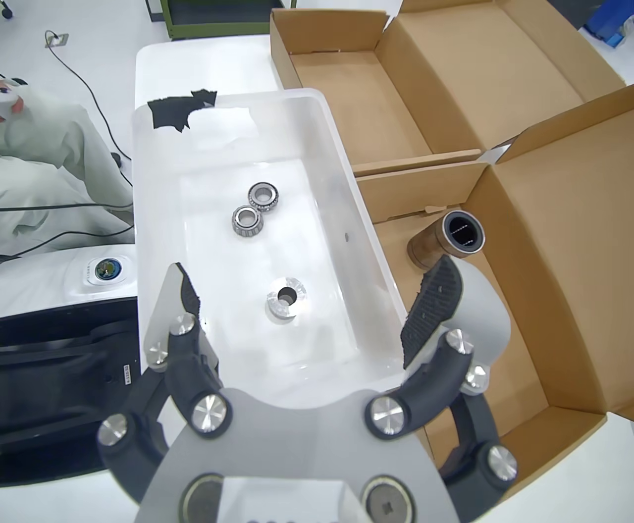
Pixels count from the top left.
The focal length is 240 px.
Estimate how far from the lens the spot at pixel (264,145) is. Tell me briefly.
30.4 centimeters.

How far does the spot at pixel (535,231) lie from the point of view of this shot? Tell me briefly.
It's roughly 25.2 centimeters from the lens.

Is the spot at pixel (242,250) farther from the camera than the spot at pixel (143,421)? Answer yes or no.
yes

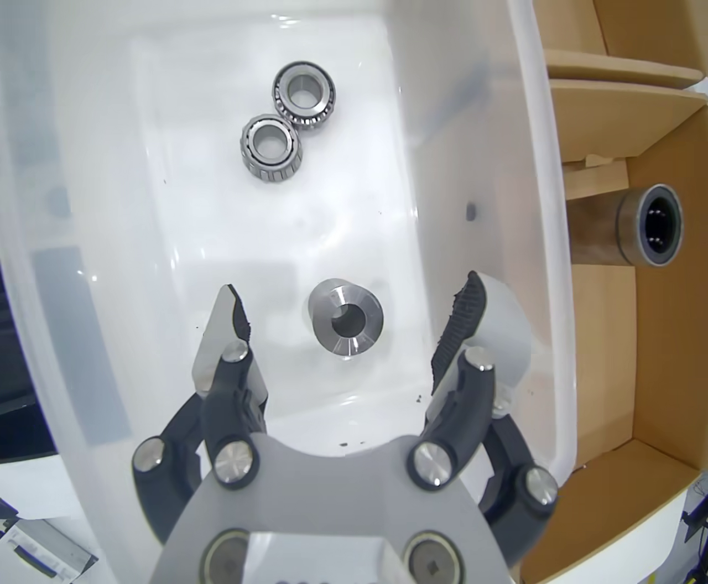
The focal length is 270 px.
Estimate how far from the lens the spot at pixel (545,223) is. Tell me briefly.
10.1 centimeters.

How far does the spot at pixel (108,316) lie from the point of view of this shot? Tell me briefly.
It's roughly 16.4 centimeters from the lens.

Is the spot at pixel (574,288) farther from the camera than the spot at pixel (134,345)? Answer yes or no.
yes

